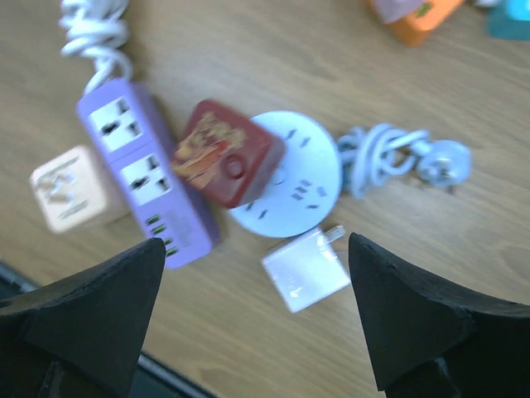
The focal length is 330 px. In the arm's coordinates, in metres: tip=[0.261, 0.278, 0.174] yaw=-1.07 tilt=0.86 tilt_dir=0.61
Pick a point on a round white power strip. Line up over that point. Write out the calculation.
Round white power strip: at (301, 195)
Going straight down, the gripper lands at: (277, 222)
Error right in the picture ≈ 0.019 m
Error up in the picture ≈ 0.022 m
Picture right, in the arm's axes = (cos(yaw), sin(yaw)) = (cos(-1.07), sin(-1.07)) = (0.480, -0.877)
Picture up, in the arm's axes = (-sin(yaw), cos(yaw)) = (0.877, 0.480)
Move = error right · picture right + error up · picture up = 0.019 · (0.480, -0.877) + 0.022 · (0.877, 0.480) = (0.028, -0.006) m
Target = tip + move = (0.261, 0.278) + (0.028, -0.006) = (0.289, 0.272) m
Distance to move = √(0.028² + (-0.006)²) = 0.029 m
Lined up before the move (within 0.02 m)? 0.029 ≥ 0.02, so no
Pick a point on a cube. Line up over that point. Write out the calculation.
Cube: at (227, 155)
Going straight down, the gripper lands at: (277, 222)
Error right in the picture ≈ -0.026 m
Error up in the picture ≈ 0.047 m
Picture right, in the arm's axes = (cos(yaw), sin(yaw)) = (cos(-1.07), sin(-1.07)) = (0.480, -0.877)
Picture up, in the arm's axes = (-sin(yaw), cos(yaw)) = (0.877, 0.480)
Move = error right · picture right + error up · picture up = -0.026 · (0.480, -0.877) + 0.047 · (0.877, 0.480) = (0.029, 0.045) m
Target = tip + move = (0.261, 0.278) + (0.029, 0.045) = (0.290, 0.323) m
Distance to move = √(0.029² + 0.045²) = 0.054 m
Lined up before the move (within 0.02 m)? 0.054 ≥ 0.02, so no
